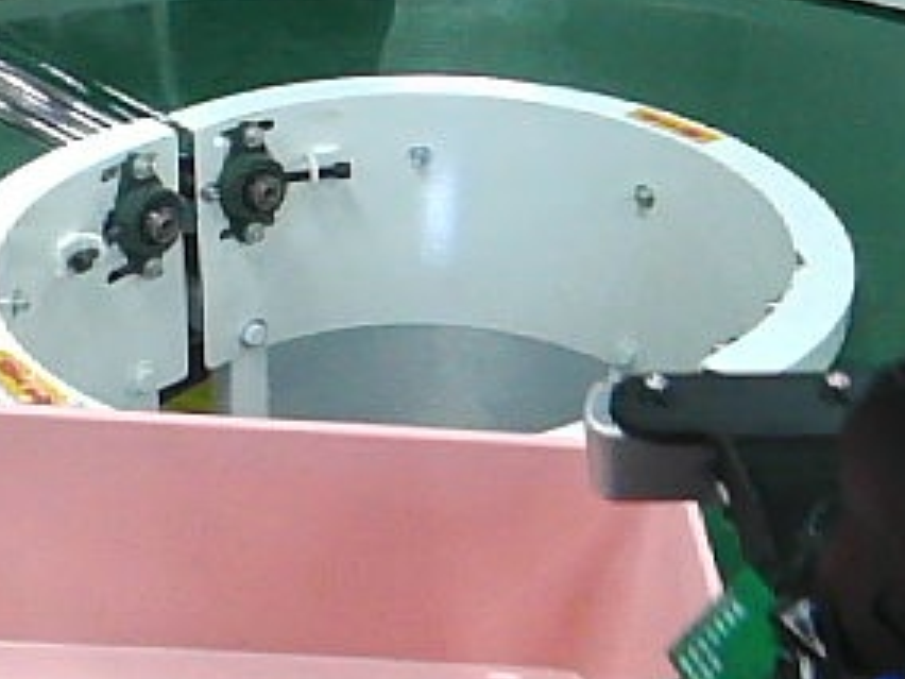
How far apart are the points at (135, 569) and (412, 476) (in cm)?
9.8
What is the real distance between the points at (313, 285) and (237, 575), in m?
0.89
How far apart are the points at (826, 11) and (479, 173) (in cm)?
57.3
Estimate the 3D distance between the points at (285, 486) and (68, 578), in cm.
8.1
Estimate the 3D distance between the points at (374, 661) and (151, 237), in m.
0.74
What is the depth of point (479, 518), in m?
0.52
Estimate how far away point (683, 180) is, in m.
1.24
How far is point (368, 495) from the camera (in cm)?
51.0
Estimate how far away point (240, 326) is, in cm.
137.5
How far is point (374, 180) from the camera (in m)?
1.37
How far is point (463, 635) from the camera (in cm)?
54.5
